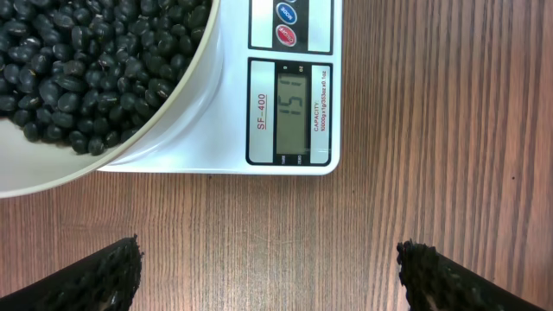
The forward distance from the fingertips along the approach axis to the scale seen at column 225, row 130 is 3.7 inches.
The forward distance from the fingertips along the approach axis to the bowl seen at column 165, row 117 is 1.0 inches.
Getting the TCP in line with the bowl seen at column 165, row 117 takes 1.5 inches left and 1.6 inches up.
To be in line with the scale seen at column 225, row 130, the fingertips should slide 1.3 inches left.
